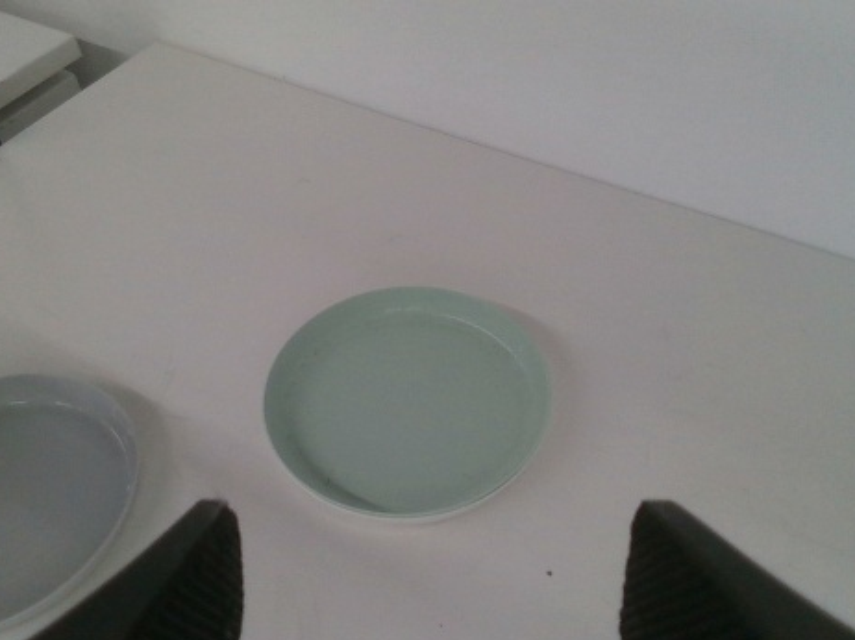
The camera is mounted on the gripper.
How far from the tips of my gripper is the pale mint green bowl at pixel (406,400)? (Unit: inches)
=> 17.0
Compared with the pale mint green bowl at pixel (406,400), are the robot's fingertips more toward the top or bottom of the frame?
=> bottom
